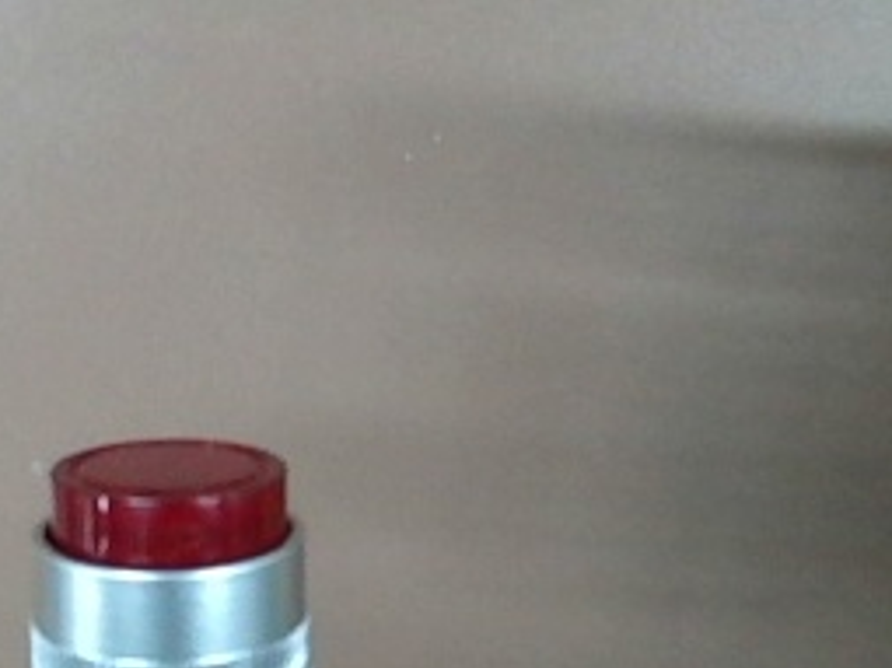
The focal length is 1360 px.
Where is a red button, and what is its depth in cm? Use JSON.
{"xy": [173, 505], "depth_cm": 12.8}
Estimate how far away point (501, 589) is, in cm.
41.1
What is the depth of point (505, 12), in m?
0.374
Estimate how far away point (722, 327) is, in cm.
39.5
